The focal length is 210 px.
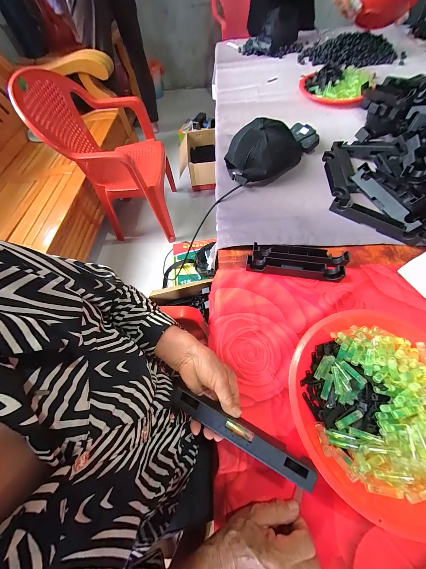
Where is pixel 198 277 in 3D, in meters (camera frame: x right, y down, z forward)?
(-0.068, -0.032, 0.959)

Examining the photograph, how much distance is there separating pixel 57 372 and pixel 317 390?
0.353 meters

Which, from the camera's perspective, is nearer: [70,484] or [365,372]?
[70,484]

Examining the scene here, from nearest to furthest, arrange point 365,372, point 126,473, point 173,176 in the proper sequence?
1. point 126,473
2. point 365,372
3. point 173,176

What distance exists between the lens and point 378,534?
0.268 metres

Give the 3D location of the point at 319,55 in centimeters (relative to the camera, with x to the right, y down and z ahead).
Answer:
(47.9, -103.4, 94.2)

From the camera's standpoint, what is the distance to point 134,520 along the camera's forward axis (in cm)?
20.0

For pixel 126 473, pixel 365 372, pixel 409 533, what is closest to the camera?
pixel 126 473

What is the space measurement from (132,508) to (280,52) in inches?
65.75

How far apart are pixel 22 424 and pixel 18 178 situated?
5.095 ft

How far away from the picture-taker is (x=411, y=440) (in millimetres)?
279

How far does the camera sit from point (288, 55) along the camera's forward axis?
1.004 meters

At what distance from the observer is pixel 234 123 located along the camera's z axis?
0.784 meters

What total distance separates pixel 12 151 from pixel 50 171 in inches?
15.07

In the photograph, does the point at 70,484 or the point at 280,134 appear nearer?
the point at 70,484

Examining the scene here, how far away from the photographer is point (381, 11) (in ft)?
2.406

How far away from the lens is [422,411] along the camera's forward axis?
28.9 cm

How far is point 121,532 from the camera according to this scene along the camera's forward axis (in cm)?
18.5

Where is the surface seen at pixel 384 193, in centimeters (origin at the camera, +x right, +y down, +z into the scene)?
(40.7, -21.5, 49.4)

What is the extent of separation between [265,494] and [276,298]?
30.9 centimetres

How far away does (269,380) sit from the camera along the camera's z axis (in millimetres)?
362

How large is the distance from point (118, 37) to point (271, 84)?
152.7 centimetres

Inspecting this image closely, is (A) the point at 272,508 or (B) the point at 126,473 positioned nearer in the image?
(B) the point at 126,473
